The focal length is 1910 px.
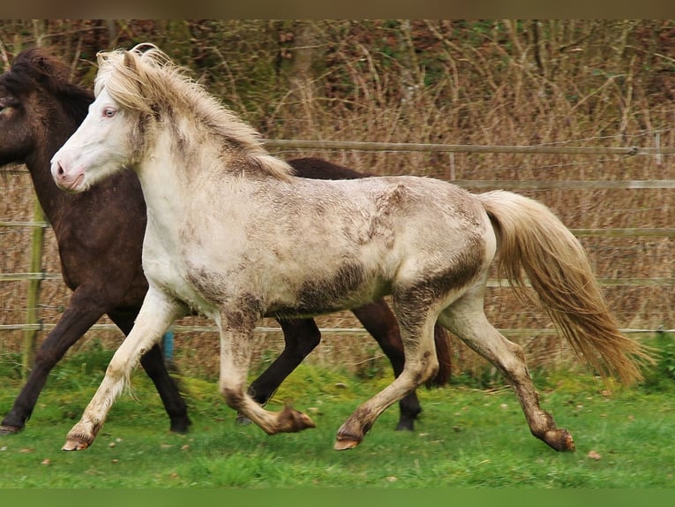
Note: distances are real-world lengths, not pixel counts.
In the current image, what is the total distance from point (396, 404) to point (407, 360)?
167 inches

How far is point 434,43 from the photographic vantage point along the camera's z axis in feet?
81.5

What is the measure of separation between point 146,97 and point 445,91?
10.7 metres

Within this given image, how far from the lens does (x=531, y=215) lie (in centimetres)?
1195

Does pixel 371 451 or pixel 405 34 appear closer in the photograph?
pixel 371 451

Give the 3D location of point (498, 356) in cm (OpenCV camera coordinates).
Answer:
(98, 63, 1170)

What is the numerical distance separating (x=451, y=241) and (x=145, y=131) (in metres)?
1.92

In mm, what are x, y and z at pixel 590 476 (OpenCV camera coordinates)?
(1317, 1159, 9937)

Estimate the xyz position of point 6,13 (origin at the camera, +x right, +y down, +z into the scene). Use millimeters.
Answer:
(-2083, -1508, 12024)

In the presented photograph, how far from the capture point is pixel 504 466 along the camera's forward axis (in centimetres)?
1012

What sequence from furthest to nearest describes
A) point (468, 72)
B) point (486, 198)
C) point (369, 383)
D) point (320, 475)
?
point (468, 72), point (369, 383), point (486, 198), point (320, 475)

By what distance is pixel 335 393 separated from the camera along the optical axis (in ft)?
52.9

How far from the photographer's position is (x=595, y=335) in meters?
12.2

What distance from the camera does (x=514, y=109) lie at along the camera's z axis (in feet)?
61.3

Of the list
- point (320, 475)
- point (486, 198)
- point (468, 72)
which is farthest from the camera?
point (468, 72)

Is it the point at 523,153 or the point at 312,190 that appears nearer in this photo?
the point at 312,190

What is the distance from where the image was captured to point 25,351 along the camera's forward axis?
16.4 meters

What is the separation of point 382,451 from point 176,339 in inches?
220

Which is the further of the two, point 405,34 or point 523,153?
point 405,34

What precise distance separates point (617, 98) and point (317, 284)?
10080 millimetres

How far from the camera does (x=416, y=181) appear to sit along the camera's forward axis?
11719 mm

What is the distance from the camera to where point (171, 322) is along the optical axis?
11203 mm

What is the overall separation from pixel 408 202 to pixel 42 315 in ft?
20.3
